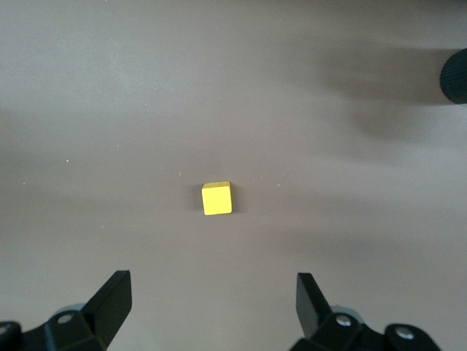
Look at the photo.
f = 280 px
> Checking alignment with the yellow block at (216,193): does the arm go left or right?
Left
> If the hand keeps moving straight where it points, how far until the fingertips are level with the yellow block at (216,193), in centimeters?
About 34.2 centimeters
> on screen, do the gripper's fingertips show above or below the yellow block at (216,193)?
Below
